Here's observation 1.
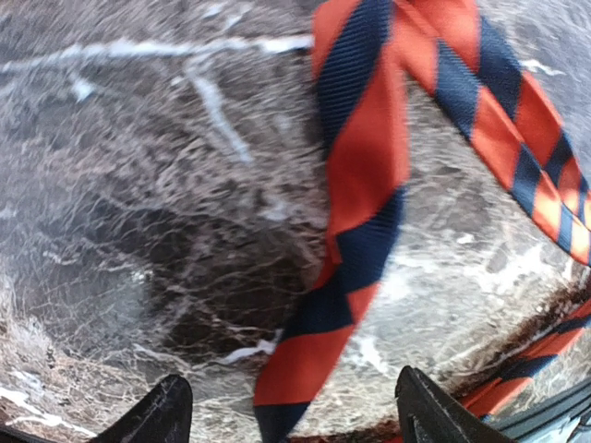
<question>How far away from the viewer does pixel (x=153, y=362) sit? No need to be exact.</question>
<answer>0.11 m</answer>
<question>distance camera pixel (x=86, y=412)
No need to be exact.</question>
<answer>0.11 m</answer>
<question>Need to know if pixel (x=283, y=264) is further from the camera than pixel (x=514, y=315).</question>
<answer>no</answer>
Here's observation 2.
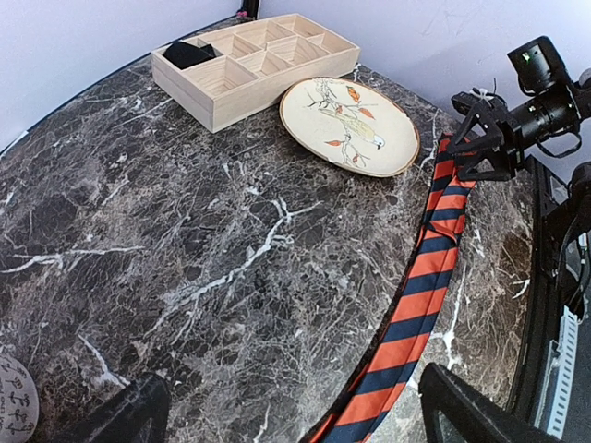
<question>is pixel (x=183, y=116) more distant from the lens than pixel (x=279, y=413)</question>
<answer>yes</answer>
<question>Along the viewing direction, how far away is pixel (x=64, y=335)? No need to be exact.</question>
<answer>0.23 m</answer>
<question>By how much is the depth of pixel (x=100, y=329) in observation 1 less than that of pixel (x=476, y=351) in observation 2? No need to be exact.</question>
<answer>0.18 m</answer>
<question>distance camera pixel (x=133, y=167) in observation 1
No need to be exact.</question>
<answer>0.10 m</answer>
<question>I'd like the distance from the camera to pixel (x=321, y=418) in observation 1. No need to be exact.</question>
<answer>0.13 m</answer>
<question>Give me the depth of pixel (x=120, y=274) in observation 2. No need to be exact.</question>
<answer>0.27 m</answer>
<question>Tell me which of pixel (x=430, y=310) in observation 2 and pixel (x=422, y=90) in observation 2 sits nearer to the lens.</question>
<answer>pixel (x=430, y=310) in observation 2</answer>
